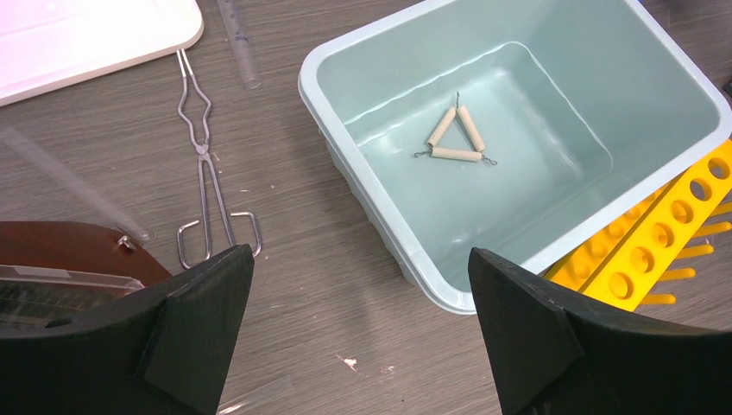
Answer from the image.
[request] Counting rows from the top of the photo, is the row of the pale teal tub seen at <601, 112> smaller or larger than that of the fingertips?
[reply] The row number is smaller for the pale teal tub seen at <601, 112>.
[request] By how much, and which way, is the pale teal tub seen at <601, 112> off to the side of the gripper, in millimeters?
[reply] 242 millimeters to the right, more or less.
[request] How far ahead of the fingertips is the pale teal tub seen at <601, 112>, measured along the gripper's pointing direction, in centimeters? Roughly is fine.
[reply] About 23 centimeters, forward only.
